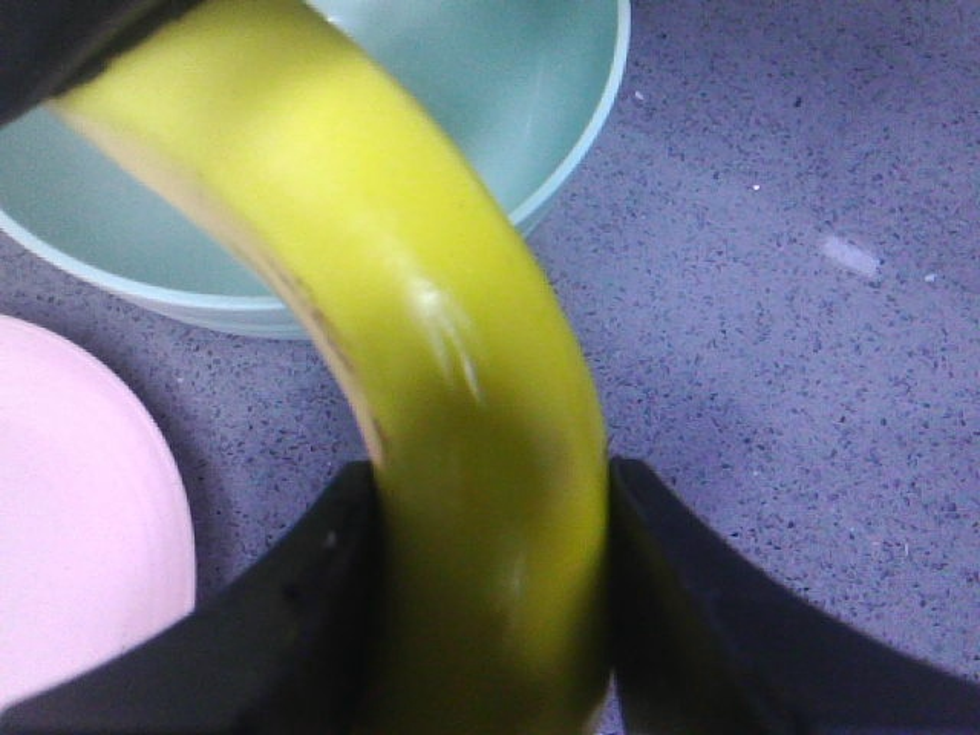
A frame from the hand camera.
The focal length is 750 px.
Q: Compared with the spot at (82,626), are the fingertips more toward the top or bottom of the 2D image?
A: Top.
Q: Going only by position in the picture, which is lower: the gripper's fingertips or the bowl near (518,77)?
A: The gripper's fingertips.
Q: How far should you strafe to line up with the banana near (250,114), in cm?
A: Left by 2.7 cm.
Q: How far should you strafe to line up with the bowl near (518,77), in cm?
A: Right by 1.3 cm.
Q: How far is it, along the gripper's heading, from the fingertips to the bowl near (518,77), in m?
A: 0.193 m.
